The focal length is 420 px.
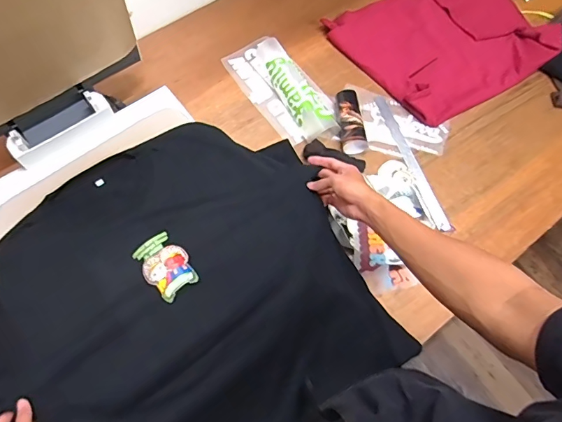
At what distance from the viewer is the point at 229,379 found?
0.723m

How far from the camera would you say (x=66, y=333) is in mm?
649

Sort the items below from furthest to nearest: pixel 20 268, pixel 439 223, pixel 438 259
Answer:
pixel 439 223, pixel 20 268, pixel 438 259

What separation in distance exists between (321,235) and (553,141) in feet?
2.015

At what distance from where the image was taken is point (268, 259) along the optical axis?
754 millimetres

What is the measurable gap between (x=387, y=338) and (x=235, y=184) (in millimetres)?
382

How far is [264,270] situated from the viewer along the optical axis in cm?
75.5

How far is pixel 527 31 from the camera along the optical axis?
104.5 cm

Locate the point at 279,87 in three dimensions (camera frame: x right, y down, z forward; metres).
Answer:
(-0.005, -0.274, 0.919)

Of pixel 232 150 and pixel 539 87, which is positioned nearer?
pixel 232 150

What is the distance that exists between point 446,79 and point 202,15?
605mm

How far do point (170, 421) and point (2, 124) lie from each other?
59.0 centimetres

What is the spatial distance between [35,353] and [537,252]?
174.1 centimetres

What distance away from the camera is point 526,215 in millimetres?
871

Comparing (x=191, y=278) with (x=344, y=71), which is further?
(x=344, y=71)

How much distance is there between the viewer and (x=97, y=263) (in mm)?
700

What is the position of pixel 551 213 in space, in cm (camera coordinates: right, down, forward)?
(55.4, 0.5, 87.2)

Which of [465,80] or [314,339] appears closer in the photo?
[314,339]

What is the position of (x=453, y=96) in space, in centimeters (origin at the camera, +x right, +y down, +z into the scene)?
(39.0, -26.1, 95.4)

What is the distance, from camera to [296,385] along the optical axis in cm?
72.8

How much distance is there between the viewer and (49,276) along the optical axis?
66.3 centimetres

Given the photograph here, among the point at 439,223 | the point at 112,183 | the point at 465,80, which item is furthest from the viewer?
the point at 465,80

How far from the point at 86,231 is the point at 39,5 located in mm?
350
